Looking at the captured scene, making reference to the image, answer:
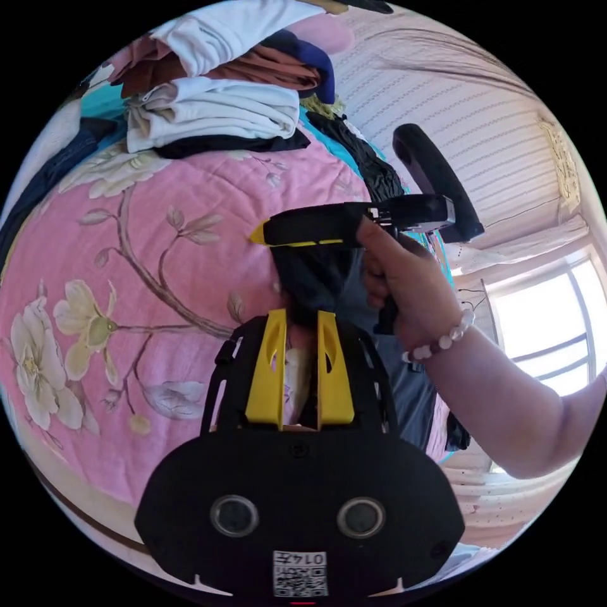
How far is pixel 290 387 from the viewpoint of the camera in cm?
17.7

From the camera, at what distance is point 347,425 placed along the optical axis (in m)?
0.06

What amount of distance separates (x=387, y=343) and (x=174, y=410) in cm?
33.7

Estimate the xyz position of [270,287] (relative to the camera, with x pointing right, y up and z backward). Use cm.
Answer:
(-3.8, 2.4, -18.7)

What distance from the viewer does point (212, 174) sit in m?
0.18

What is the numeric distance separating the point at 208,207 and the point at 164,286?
10.9 cm

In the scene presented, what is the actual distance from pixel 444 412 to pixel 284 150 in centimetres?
99.1

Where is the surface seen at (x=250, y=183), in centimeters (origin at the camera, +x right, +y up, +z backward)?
(-8.0, 18.2, -21.1)

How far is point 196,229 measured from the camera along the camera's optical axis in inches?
6.02

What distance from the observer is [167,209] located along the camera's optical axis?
137mm

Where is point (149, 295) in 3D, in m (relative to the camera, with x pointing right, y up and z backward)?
(-0.130, 0.012, -0.113)

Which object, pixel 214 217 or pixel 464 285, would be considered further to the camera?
pixel 464 285

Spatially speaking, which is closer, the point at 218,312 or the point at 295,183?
the point at 218,312

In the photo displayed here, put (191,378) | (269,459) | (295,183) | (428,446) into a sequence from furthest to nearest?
(428,446) → (295,183) → (191,378) → (269,459)

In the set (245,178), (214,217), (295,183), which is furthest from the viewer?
(295,183)

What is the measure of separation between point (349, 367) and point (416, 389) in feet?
1.33

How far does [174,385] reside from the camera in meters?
0.12

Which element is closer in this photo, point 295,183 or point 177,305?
point 177,305

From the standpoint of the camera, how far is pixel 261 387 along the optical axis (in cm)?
7.0

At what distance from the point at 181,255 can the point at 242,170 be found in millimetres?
173

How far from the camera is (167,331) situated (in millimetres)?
119

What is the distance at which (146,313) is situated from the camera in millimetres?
110

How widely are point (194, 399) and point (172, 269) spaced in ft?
0.38
